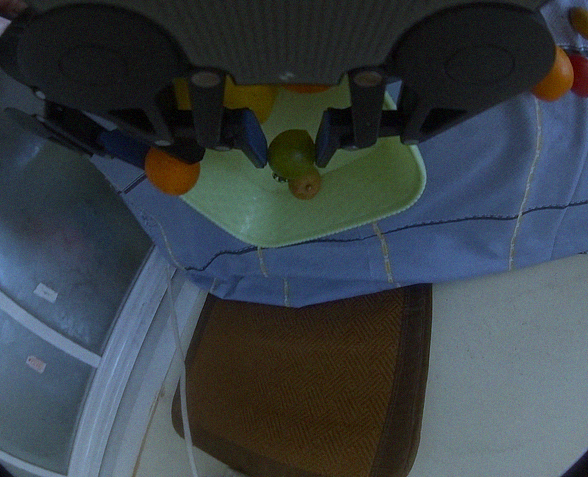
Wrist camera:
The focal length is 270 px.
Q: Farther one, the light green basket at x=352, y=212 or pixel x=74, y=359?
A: Pixel x=74, y=359.
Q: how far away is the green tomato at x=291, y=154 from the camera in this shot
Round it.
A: About 0.14 metres.
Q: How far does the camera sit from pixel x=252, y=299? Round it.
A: About 0.42 metres.
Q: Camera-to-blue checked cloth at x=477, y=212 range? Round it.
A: About 0.22 metres.
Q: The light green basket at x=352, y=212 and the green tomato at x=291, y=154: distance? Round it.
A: About 0.08 metres.
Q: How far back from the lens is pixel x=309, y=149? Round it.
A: About 0.14 metres.
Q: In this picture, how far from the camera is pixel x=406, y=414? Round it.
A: About 0.21 metres.
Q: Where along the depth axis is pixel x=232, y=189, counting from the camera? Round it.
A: About 0.24 metres.
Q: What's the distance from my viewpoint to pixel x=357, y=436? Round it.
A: About 0.21 metres.
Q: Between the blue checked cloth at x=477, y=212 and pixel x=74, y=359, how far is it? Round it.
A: About 0.58 metres.
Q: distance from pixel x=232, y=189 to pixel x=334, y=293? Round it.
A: About 0.19 metres.
